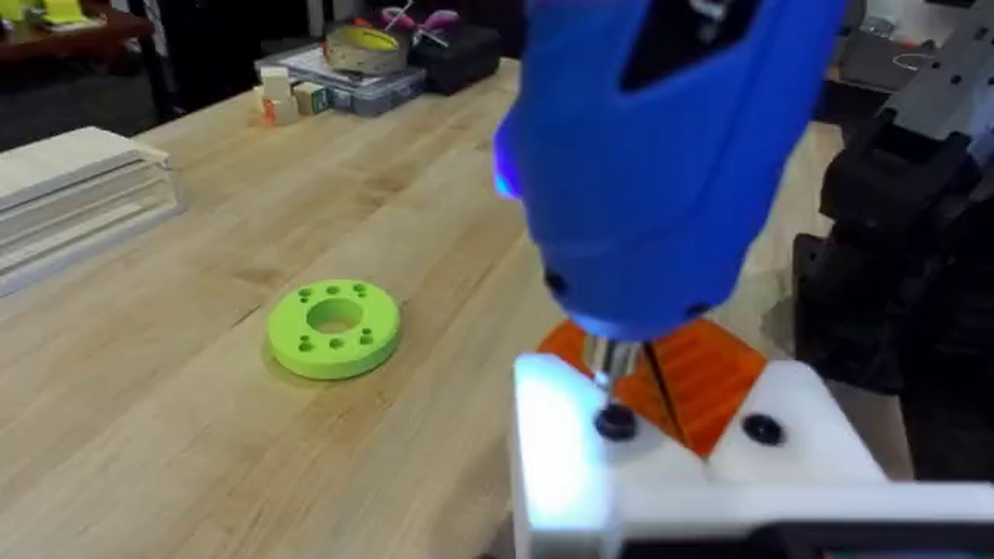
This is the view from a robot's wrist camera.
> How much jaw opening does the round green disc require?
about 8.6 cm
> Give the depth of the round green disc relative to the camera.
about 40.1 cm
